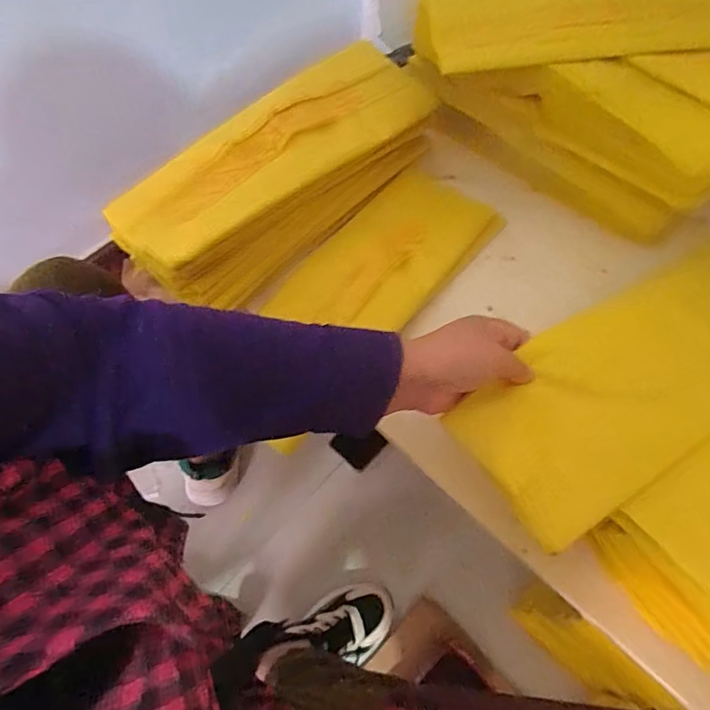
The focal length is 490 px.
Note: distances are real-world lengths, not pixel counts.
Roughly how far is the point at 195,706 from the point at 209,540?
0.649m

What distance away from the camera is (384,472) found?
0.863 meters

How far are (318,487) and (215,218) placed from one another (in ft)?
1.760

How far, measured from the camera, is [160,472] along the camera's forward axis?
781 millimetres

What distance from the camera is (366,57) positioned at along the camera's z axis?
1.936 feet

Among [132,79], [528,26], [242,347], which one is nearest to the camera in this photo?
[242,347]

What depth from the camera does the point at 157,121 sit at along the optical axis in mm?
870

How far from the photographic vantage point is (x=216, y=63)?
2.991 ft

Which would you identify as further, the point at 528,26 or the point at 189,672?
the point at 528,26

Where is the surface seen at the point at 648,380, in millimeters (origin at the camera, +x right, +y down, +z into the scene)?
(241, 21, 402)

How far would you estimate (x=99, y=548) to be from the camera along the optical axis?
0.249 metres

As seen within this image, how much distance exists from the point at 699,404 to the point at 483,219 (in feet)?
0.969

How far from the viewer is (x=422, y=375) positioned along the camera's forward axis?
34.7 cm

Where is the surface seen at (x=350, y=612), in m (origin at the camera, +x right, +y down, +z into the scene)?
(-0.006, 0.379, 0.721)

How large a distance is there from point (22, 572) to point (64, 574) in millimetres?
21

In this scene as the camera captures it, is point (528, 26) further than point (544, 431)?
Yes

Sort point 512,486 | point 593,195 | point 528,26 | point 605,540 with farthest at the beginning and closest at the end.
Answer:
point 593,195
point 528,26
point 605,540
point 512,486

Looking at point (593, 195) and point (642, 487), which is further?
point (593, 195)

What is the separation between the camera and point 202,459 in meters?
0.783

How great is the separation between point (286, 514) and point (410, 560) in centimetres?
22.2

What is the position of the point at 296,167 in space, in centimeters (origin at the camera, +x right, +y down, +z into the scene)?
(-5.9, -18.8, 49.3)

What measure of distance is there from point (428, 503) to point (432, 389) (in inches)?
21.04

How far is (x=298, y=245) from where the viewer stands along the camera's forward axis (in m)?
0.556
